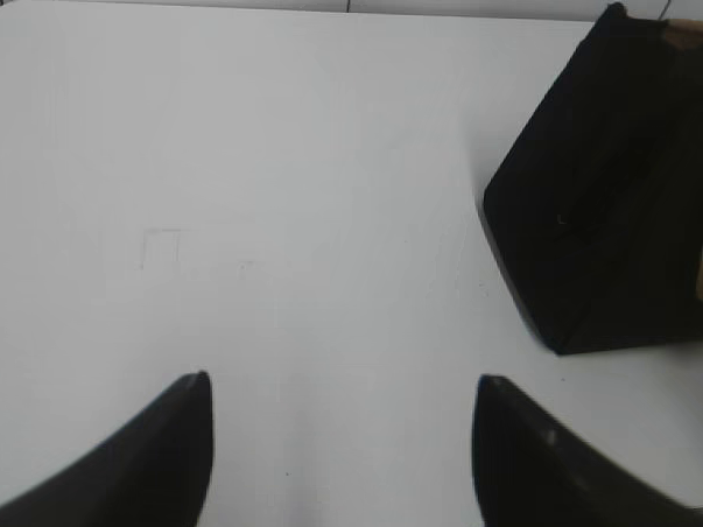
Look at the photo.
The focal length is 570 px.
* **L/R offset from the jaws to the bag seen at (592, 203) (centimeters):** right 13.2
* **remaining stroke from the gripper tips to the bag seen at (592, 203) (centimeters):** 19.1
